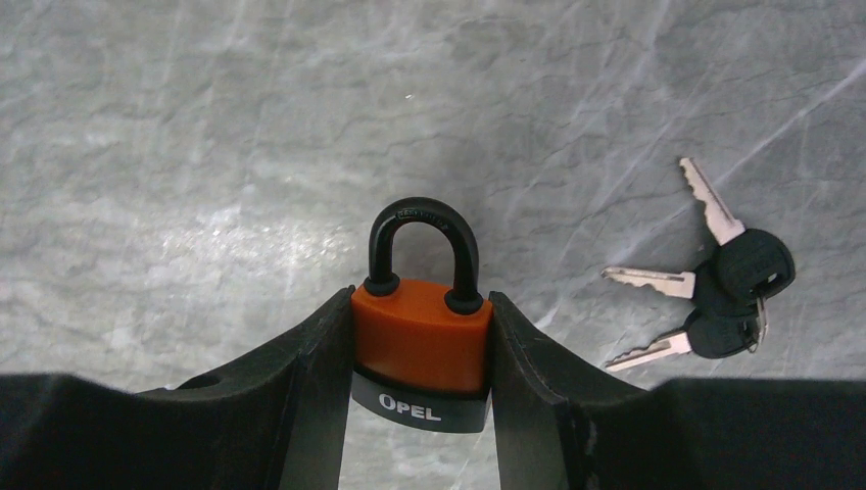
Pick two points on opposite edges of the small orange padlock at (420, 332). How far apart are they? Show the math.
Physical size: about 6.8 cm
Opposite edges: (418, 428), (424, 198)
Size in pixels = sqrt((424 - 418)^2 + (428 - 198)^2) = 230 px
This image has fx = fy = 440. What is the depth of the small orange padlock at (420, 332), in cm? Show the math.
Depth = focal length * physical size / size in pixels = 440 * 6.8 / 230 = 13.0 cm
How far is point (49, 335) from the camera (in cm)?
18.5
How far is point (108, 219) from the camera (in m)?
0.162
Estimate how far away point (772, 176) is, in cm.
14.2
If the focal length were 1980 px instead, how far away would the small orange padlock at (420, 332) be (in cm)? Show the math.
Depth = focal length * physical size / size in pixels = 1980 * 6.8 / 230 = 58.5 cm
